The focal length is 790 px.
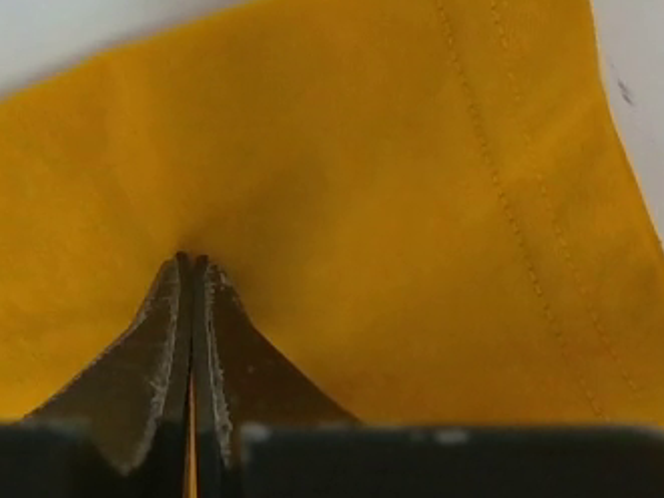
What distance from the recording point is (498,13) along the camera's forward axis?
0.140 m

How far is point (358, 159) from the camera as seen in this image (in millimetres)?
146

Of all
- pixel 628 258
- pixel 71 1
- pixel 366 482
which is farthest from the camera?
pixel 628 258

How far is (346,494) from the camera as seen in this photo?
0.112 feet

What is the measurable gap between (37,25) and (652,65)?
4.42 inches

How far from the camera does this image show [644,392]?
0.160m

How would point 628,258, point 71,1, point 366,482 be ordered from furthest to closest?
point 628,258
point 71,1
point 366,482

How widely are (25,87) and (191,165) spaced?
0.035 meters

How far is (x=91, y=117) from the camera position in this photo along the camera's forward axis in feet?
0.461

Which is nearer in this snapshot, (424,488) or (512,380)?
(424,488)

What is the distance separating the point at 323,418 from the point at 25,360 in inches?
3.54

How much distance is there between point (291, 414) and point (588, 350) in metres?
0.091

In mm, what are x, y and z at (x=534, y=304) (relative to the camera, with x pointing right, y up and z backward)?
(37, -10, -154)

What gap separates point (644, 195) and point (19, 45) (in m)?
0.120

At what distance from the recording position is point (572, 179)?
5.90 inches

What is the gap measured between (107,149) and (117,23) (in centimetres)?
2.4

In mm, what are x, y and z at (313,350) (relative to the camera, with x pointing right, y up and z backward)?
(-4, -19, -154)

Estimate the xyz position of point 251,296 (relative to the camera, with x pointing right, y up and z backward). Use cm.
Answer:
(-1.6, -0.9, -15.1)

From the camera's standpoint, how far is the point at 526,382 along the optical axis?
15.9cm

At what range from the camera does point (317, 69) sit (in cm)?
14.1

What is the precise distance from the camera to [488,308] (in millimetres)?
154

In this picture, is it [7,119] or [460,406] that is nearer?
[7,119]
